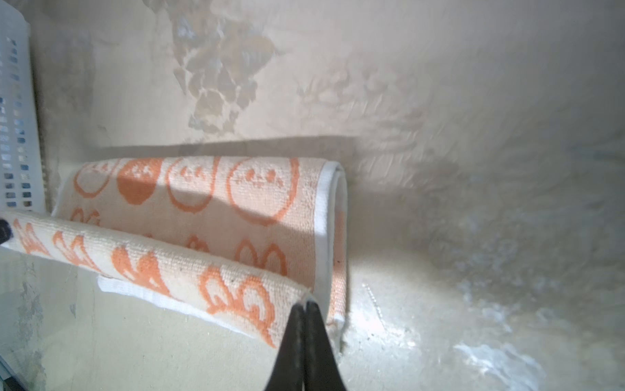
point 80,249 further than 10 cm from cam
yes
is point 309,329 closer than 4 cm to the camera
no
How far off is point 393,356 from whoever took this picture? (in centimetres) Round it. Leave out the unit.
13
